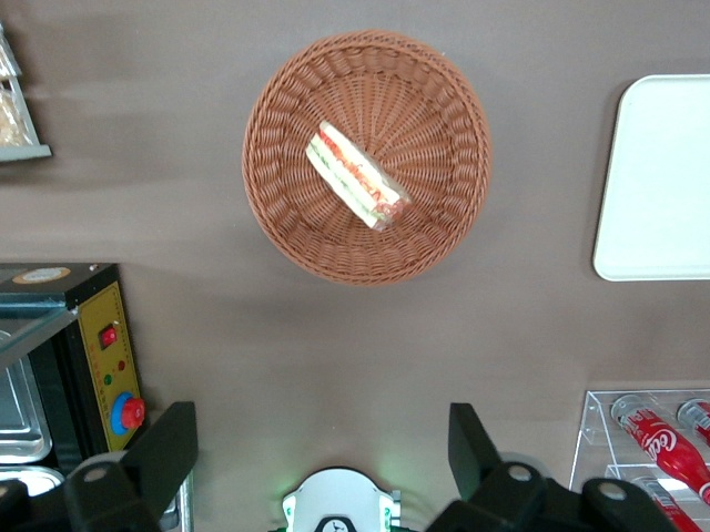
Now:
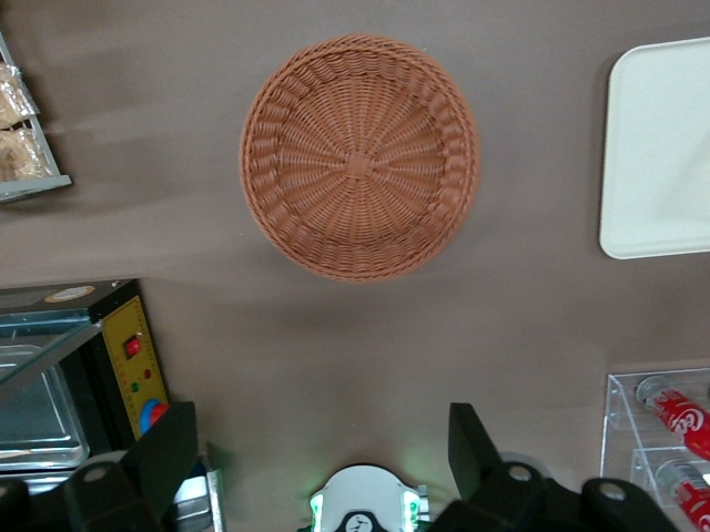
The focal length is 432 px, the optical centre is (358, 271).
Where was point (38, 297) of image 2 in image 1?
[4, 276]
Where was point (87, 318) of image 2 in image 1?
[62, 304]
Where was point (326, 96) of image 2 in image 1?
[339, 91]
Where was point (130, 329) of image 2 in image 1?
[107, 317]
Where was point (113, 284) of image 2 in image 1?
[91, 267]
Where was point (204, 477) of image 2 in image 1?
hidden
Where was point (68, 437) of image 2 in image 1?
[27, 429]
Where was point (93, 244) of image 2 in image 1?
[71, 222]
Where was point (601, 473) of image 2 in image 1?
[571, 485]
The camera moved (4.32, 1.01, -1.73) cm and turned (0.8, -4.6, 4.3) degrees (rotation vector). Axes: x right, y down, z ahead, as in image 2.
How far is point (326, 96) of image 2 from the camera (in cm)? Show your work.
Match in image 1: (339, 91)
Lens distortion: small
With the camera's turn undone = (339, 91) rotated by (-0.8, 4.6, -4.3) degrees = (361, 99)
Shift in x = 361 - 326 = 35 px
Pixels from centre = 361 - 358 = 3 px
Depth = (focal length × move right - pixels from centre × move ahead) / shift = (432 × 4.32 - 3 × (-1.73)) / 35 = (1866.24 - (-5.19)) / 35 = 1871.43 / 35 = 53.5 cm
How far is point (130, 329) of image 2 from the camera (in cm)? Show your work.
Match in image 1: (107, 317)
Lens distortion: small
With the camera's turn undone = (107, 317) rotated by (-0.8, 4.6, -4.3) degrees = (155, 338)
Shift in x = 155 - 130 = 25 px
Pixels from centre = 155 - 358 = -203 px
Depth = (focal length × move right - pixels from centre × move ahead) / shift = (432 × 4.32 - (-203) × (-1.73)) / 25 = (1866.24 - 351.19) / 25 = 1515.05 / 25 = 60.6 cm
